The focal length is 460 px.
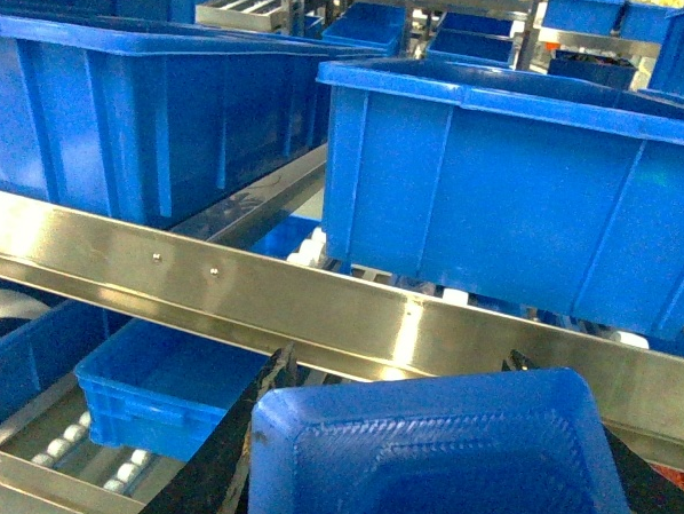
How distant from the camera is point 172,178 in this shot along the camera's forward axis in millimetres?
423

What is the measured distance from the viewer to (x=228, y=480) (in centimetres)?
6.5

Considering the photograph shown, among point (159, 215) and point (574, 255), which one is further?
point (159, 215)

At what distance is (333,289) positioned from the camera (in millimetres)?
367

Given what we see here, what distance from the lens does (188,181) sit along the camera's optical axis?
1.477 ft

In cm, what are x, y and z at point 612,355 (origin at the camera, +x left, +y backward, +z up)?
(-19.4, -32.1, -7.1)

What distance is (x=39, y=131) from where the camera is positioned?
40.0cm

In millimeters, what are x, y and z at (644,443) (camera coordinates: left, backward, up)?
(-234, -344, -145)

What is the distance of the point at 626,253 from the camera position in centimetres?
35.5

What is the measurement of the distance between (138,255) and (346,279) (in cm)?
19.2

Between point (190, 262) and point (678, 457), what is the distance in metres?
0.42

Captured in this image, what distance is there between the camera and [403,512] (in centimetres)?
5.7

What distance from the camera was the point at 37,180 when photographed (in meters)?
0.43

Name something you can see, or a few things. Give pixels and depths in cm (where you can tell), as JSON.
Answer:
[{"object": "empty blue bin", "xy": [168, 381]}, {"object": "bottom shelf", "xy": [36, 477], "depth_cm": 77.2}]

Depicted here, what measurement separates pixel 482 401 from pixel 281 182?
0.53 meters

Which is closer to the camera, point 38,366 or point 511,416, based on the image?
point 511,416

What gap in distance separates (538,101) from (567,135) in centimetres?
4.5

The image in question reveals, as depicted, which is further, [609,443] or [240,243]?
[240,243]
